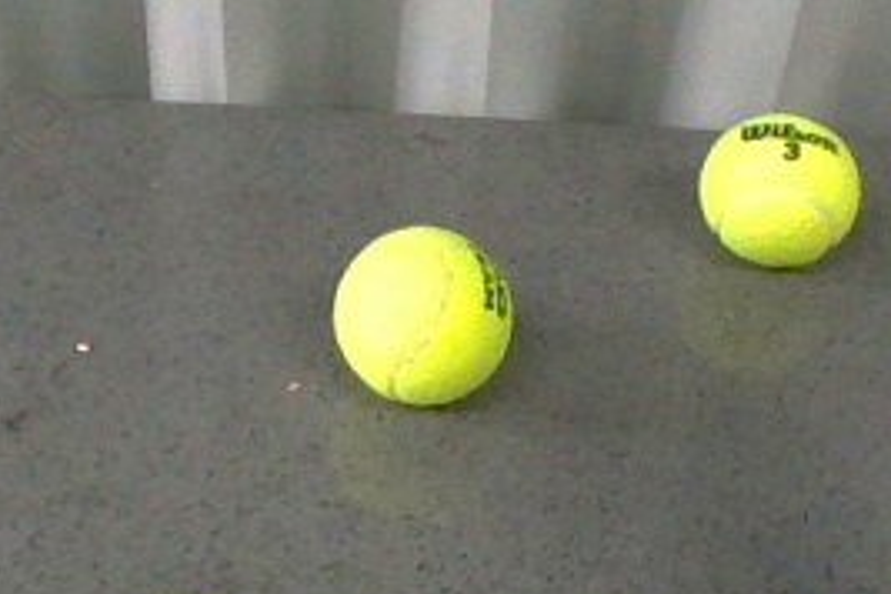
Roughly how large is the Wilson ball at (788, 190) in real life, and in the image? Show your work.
Physical size ≈ 6.8 cm
Endpoints: (699, 190), (859, 190)
Size in the image = 859 - 699 = 160 px
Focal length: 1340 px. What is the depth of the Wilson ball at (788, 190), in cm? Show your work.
Depth = focal length × physical size / size in the image = 1340 × 6.8 / 160 = 57.0 cm
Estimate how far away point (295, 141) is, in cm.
67.4
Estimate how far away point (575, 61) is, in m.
0.712
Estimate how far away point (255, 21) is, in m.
0.686
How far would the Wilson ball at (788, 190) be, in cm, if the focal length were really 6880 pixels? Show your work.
Depth = focal length × physical size / size in the image = 6880 × 6.8 / 160 = 292.4 cm
